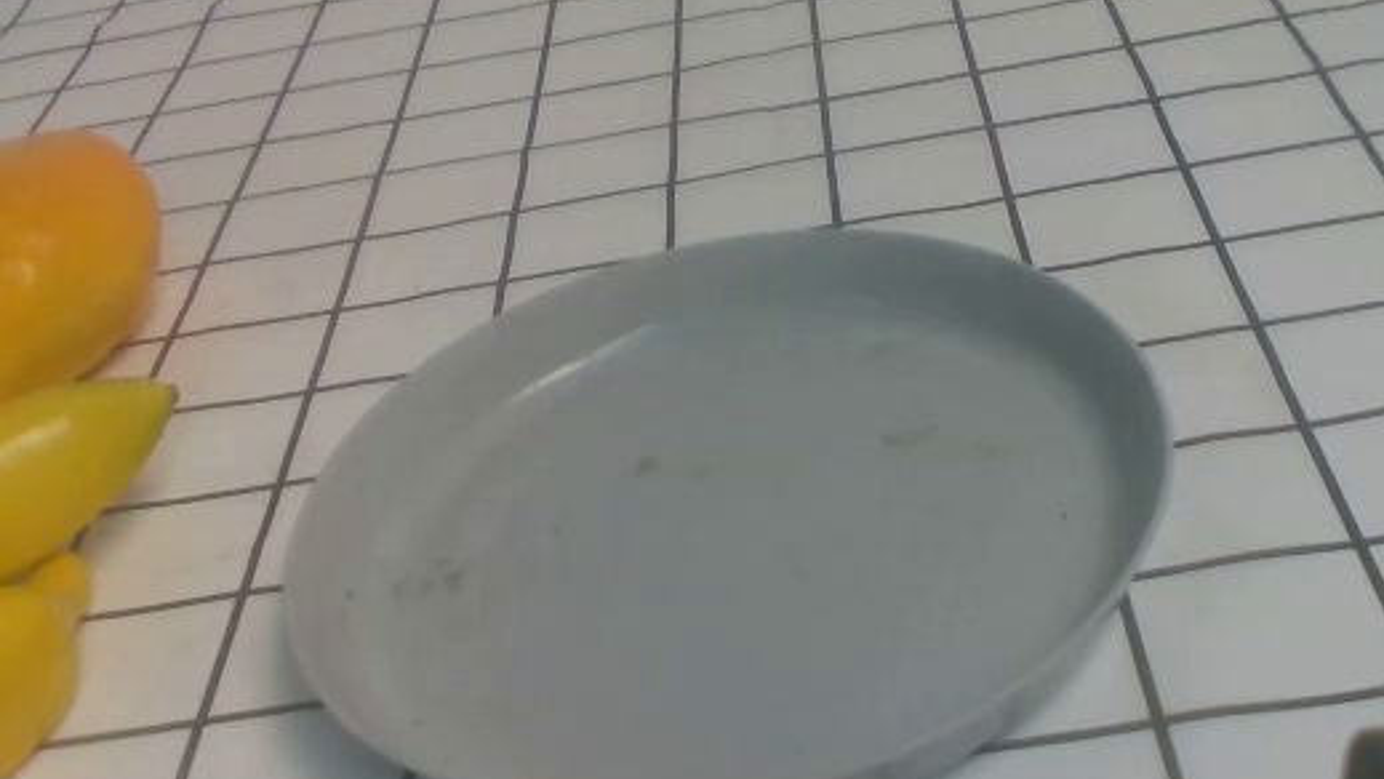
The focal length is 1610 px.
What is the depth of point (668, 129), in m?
0.518
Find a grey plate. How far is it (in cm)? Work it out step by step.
Position in the image: (718, 524)
Endpoints: (288, 640), (1169, 437)
Size in the image = √((1169 − 288)² + (640 − 437)²) = 904 px
Physical size ≈ 18.7 cm
Depth = focal length × physical size ÷ size in the image = 1610 × 18.7 ÷ 904 = 33.3 cm
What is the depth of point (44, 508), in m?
0.361
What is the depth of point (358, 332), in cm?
45.5
